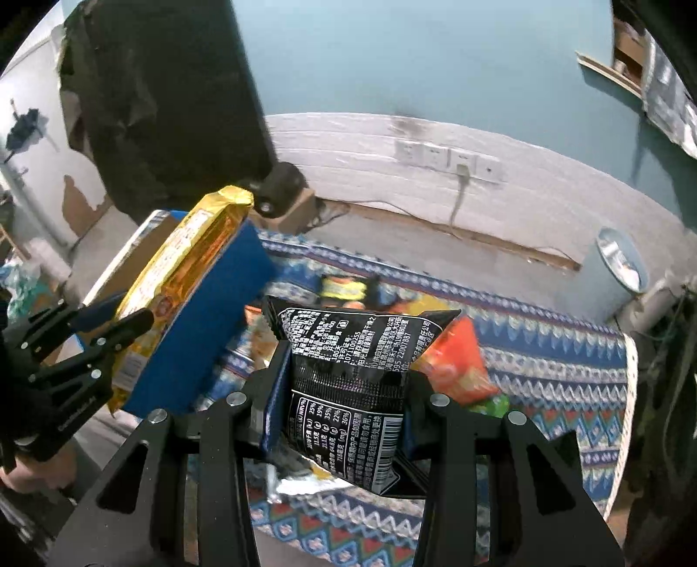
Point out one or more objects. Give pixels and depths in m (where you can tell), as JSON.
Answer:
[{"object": "orange bag", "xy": [458, 362], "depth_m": 0.205}, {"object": "grey bin", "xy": [618, 266]}, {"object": "gold pack", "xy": [187, 271], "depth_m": 0.187}, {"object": "black snack bag", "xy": [348, 384], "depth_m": 0.088}, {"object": "patterned tablecloth", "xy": [544, 371], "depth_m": 0.272}]

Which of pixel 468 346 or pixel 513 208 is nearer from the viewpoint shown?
pixel 468 346

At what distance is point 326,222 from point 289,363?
3.235 feet

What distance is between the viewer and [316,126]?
0.817m

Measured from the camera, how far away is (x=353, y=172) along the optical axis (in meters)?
0.915

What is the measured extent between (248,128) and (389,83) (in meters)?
0.515

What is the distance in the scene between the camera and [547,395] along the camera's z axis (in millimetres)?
255

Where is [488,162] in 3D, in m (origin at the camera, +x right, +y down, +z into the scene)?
(0.447, -0.354, 0.651)

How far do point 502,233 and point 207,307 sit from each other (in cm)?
92.1

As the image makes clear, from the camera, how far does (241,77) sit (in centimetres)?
68.0

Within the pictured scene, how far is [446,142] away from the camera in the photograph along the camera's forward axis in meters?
0.672

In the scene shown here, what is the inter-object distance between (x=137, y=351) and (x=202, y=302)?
0.149 metres

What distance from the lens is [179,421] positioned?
6.7cm

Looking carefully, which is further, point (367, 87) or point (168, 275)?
point (367, 87)

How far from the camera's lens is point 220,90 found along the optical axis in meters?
0.637

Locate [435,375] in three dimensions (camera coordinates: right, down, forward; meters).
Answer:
(0.085, 0.080, 0.211)

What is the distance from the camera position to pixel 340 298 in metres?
0.343

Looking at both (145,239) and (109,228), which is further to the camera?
(109,228)
